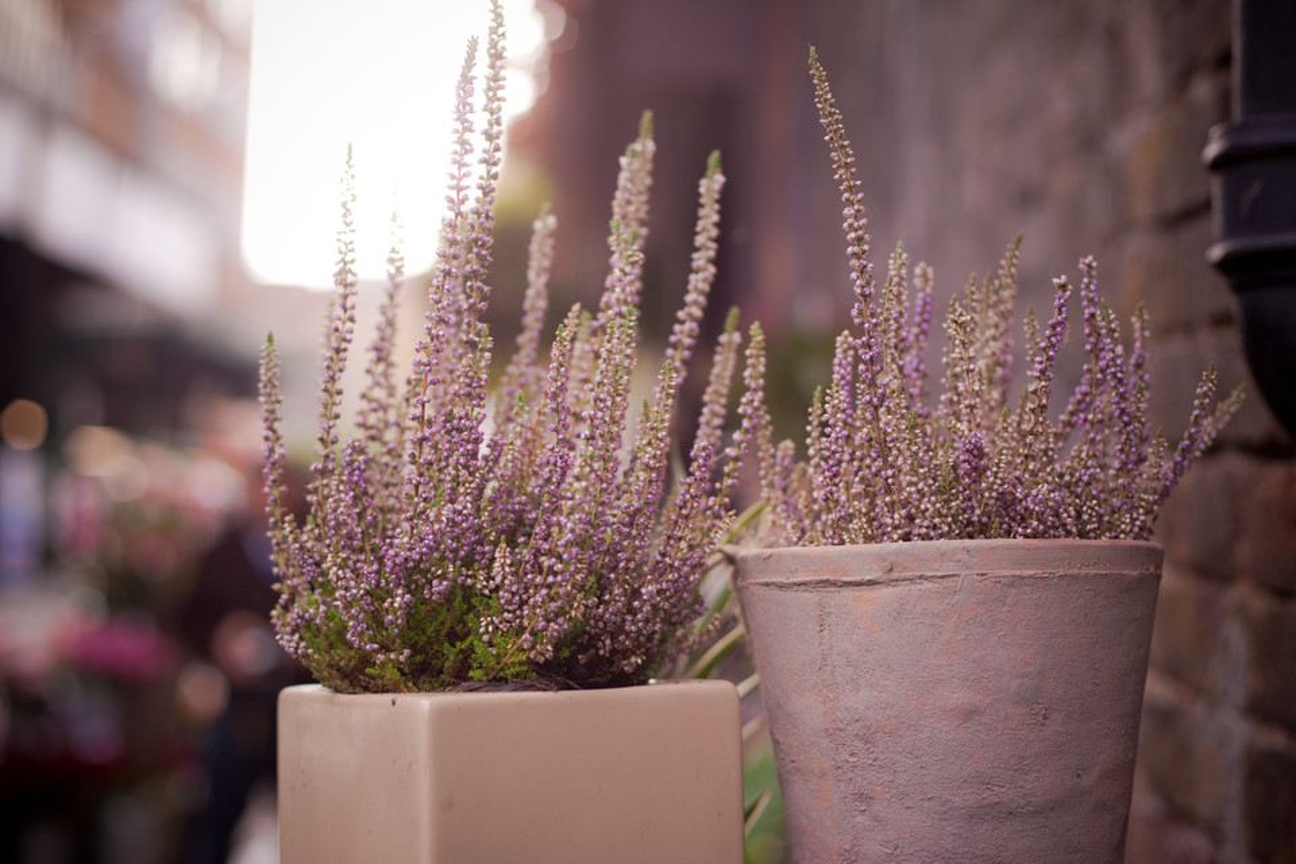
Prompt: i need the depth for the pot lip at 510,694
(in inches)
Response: From where the picture was taken, the pot lip at 510,694 is about 21.9 inches away.

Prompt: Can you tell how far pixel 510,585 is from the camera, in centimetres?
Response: The estimated depth of pixel 510,585 from the camera is 56.6 centimetres.

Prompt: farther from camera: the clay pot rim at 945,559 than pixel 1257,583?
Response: No.

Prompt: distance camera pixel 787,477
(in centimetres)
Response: Looking through the camera, pixel 787,477 is about 65.2 centimetres away.

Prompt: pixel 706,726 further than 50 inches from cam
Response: No.

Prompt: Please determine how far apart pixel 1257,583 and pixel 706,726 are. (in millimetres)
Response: Pixel 706,726 lies at a distance from pixel 1257,583 of about 316 millimetres.

